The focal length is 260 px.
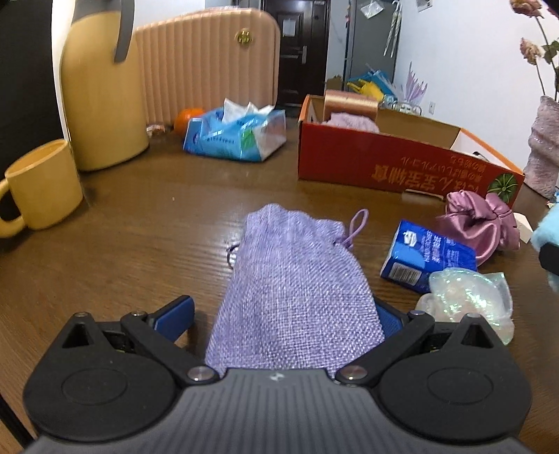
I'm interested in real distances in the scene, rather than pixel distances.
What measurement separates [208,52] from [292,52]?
4.325 meters

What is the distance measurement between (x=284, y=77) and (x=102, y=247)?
4.674 m

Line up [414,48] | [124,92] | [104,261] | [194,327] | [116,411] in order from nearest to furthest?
[116,411]
[194,327]
[104,261]
[124,92]
[414,48]

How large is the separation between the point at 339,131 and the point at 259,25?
267 millimetres

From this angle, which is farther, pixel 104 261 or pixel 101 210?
pixel 101 210

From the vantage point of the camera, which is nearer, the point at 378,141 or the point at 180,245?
the point at 180,245

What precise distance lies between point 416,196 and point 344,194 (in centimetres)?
9.8

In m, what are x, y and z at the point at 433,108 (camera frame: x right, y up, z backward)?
(1.078, 0.869, -1.441)

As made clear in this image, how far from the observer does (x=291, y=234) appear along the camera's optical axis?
160 millimetres

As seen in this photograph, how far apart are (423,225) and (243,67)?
375 millimetres

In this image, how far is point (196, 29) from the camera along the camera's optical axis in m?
0.338

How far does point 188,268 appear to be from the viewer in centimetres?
18.6

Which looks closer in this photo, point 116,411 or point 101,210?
point 116,411

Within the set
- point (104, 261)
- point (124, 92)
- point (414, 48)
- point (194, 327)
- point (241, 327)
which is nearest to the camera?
point (241, 327)

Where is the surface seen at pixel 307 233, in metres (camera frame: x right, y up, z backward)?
(0.018, 0.000, -0.163)

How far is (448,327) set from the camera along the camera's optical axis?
83mm

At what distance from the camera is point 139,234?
0.214 metres

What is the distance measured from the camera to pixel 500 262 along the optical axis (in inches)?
7.85

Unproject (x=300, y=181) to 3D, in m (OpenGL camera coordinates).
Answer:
(0.025, 0.060, -0.298)

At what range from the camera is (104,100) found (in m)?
0.272

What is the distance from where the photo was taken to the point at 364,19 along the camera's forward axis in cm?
197.0

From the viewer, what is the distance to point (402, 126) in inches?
17.04

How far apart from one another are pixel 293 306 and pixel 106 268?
160 mm
